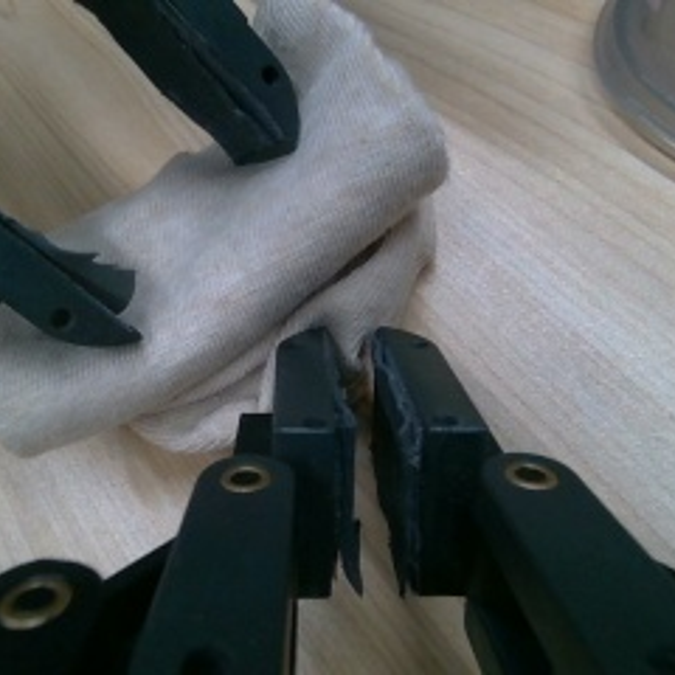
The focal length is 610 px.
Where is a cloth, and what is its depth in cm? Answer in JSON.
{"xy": [274, 248], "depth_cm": 8.6}
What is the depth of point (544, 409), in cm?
10.7
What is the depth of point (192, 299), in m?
0.089
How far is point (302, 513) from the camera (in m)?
0.067
